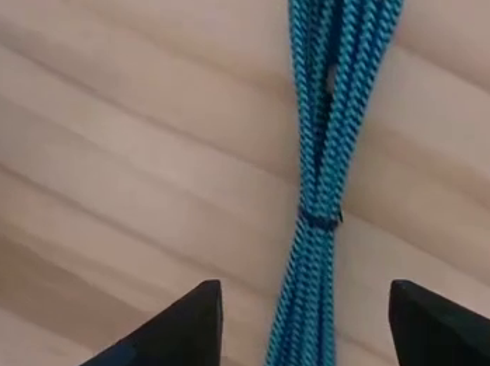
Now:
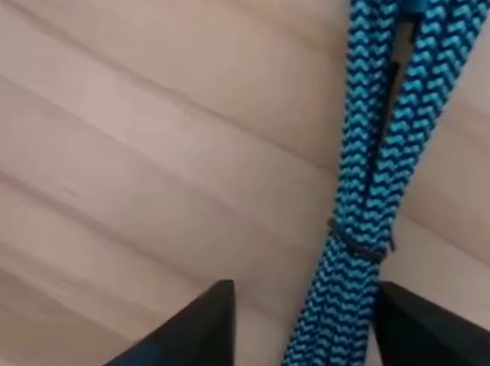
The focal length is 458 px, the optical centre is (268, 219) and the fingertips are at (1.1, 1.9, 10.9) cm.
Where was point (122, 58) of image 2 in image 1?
[140, 108]
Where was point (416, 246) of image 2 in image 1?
[363, 234]
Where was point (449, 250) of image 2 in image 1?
[395, 240]
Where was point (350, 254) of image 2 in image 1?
[311, 226]
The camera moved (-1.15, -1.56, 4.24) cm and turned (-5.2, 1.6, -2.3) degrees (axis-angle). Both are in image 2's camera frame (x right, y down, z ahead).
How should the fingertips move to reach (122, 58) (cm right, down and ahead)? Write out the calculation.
Same point in image 1: (140, 108)
Lens distortion: small
Without the rotation = (140, 108) rotated by (5.2, -1.6, 2.3) degrees = (128, 56)
Disparity in x = 128 - 122 = 6 px, too small to triangulate
Estimated depth ≈ 11.0 cm
Right of the camera = (x - centre x) × depth / focal length = (122 - 268) × 11.0 / 458 = -3.5 cm
Down from the camera = (y - centre y) × depth / focal length = (58 - 219) × 11.0 / 458 = -3.9 cm
Offset = (right, down, depth) - fingertips = (-3.5, -3.9, 11.0) - (1.1, 1.9, 10.9) = (-4.6, -5.8, 0.1) cm
Between the fingers? no
